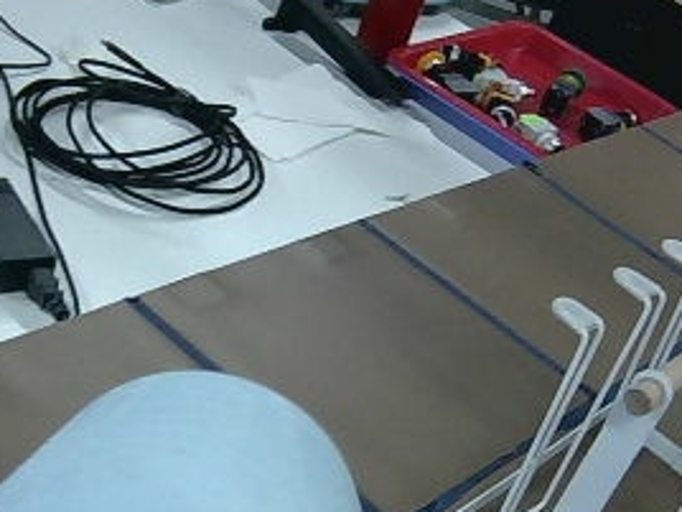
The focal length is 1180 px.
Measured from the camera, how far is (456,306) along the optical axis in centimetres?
87.8

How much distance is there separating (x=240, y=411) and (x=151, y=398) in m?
0.016

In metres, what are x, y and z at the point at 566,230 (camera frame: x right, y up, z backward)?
(0.195, 0.021, -1.032)

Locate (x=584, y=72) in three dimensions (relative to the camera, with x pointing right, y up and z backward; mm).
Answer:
(302, 227, -1498)

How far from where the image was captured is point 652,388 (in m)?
0.529

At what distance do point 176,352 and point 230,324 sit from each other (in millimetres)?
52

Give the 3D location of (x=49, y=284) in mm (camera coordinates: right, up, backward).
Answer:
(-209, -20, -843)

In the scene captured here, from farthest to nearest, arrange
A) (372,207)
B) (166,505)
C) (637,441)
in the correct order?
1. (372,207)
2. (637,441)
3. (166,505)

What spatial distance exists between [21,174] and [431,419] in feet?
1.406

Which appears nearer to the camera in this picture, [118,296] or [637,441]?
[637,441]

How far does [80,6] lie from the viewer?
4.172 ft

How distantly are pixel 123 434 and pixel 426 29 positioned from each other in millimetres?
1363

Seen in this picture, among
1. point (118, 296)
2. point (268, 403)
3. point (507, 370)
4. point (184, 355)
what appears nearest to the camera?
point (268, 403)

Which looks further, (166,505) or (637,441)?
(637,441)

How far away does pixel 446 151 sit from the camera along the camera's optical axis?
1.265m

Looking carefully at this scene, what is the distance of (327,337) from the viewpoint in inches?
31.37

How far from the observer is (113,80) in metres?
1.129

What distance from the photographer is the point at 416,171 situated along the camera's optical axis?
1.205m

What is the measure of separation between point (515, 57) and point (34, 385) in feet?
3.108

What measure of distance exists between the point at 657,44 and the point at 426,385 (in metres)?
1.462

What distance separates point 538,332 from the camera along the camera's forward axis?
88.6cm

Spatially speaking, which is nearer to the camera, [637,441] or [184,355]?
[637,441]

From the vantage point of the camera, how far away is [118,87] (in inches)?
44.35
